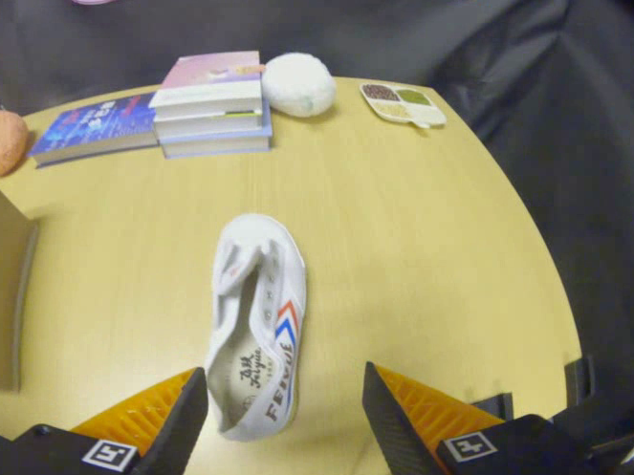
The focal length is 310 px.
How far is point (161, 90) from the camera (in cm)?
39.4
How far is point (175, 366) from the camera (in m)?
0.270
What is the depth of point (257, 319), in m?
0.241
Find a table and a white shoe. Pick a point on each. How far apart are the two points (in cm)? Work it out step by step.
Table: at (430, 264), depth ≈ 34.3 cm
White shoe: at (255, 327), depth ≈ 23.7 cm
Gap in the image plane ≈ 20.1 cm
Depth gap = 34.3 − 23.7 = 10.6 cm
Straight-line distance = √(gap in the image plane² + depth gap²) = √(20.1² + 10.6²) = 22.7 cm
